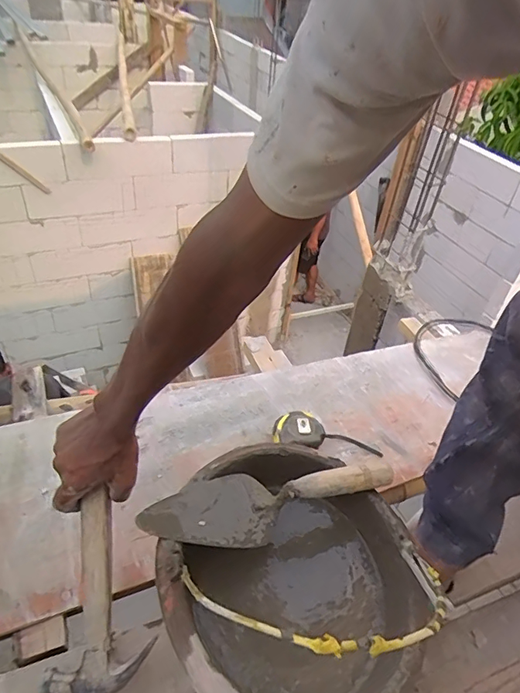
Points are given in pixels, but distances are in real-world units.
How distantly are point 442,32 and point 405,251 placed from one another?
4.422ft

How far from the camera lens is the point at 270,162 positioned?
0.306 meters

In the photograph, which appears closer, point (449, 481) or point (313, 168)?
point (313, 168)

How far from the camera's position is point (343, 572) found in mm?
542

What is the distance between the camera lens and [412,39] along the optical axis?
212mm

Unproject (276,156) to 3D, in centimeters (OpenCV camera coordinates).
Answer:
(1.1, -12.3, 29.9)

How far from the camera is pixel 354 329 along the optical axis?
1.714 meters

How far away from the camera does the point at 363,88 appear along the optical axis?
24.3cm

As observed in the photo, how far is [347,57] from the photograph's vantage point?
23.8cm

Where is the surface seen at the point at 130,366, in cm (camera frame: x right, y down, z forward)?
(-12.8, 2.0, 45.6)

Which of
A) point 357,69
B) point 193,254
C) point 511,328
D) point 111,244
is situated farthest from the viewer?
point 111,244

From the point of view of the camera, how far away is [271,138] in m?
0.306

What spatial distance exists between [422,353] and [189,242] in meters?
0.857

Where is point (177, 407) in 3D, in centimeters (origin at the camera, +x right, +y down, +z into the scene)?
(-15.0, 11.2, 84.2)

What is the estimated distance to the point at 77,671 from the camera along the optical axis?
506mm

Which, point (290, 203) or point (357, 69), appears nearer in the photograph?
point (357, 69)

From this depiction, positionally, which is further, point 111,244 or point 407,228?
point 111,244

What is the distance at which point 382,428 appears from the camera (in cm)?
90.9

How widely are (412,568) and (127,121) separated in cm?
248.0

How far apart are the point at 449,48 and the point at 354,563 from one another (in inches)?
20.39

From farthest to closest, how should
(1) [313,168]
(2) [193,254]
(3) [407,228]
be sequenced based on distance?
1. (3) [407,228]
2. (2) [193,254]
3. (1) [313,168]

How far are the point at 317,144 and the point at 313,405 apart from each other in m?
0.687

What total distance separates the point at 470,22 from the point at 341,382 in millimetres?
820
